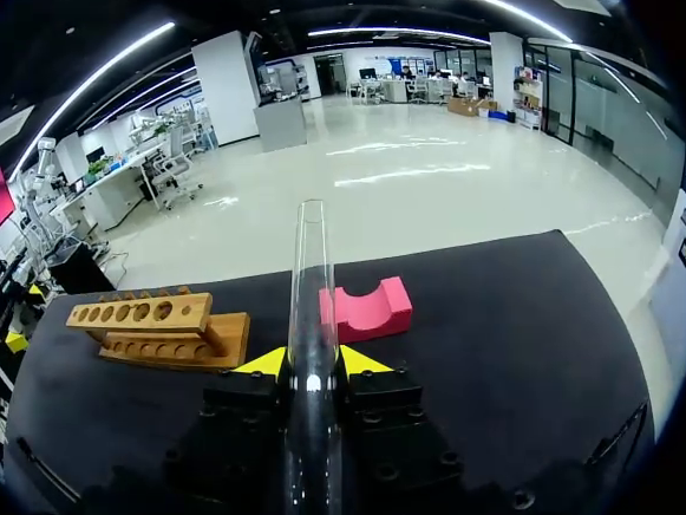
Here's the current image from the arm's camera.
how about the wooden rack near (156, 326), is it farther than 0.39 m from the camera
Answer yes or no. no
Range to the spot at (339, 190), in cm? It's roughly 223.1 cm from the lens.
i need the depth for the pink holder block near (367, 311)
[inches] Approximately 9.1 in.
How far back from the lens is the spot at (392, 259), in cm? I'd estimate 31.5 cm.
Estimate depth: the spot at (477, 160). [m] It's 2.585 m away.
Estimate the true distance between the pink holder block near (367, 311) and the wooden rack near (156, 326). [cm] Around 19.1 cm, point to point.
